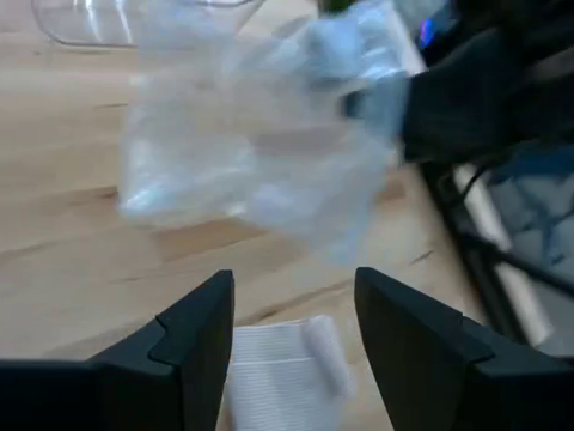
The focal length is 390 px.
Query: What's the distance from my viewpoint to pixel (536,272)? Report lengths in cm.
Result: About 59.2 centimetres.
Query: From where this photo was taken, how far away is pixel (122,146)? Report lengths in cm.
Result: Approximately 38.5 centimetres.
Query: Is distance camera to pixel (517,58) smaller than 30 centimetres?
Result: yes
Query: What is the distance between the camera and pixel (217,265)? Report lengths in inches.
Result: The depth is 15.8 inches.
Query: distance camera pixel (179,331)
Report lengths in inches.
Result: The depth is 2.6 inches.
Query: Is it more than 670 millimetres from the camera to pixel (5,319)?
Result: no
